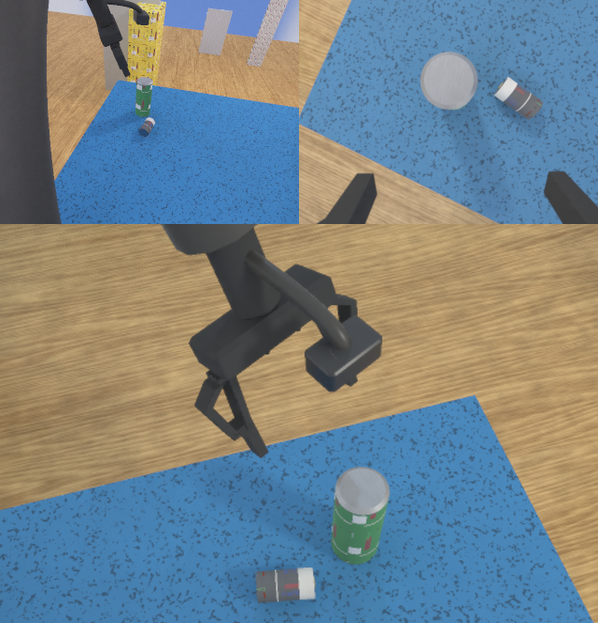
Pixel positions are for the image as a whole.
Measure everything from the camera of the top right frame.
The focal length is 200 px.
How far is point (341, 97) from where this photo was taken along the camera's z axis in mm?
323

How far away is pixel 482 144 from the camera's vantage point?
30.9cm

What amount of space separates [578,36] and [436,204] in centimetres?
107.4

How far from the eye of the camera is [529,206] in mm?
305

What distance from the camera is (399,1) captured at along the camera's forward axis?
12.42 inches

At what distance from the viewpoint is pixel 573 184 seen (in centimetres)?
10.5

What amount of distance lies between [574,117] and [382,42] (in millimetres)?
322

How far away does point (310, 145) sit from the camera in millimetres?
1164

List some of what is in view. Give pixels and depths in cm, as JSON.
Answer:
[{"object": "battery", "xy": [518, 98], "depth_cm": 27.3}, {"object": "can", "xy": [449, 81], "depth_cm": 17.7}]

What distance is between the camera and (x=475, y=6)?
0.31 metres

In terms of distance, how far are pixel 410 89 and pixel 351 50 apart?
0.381 ft

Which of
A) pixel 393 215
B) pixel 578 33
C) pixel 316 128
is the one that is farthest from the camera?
pixel 393 215

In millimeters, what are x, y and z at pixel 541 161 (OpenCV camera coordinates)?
(143, 77, 304)

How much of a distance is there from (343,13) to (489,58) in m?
1.18

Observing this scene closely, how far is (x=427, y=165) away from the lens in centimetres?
31.5

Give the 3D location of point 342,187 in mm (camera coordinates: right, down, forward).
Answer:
(-617, 440, 1154)

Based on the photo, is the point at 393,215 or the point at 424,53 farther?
the point at 393,215

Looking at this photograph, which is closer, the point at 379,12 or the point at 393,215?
the point at 379,12
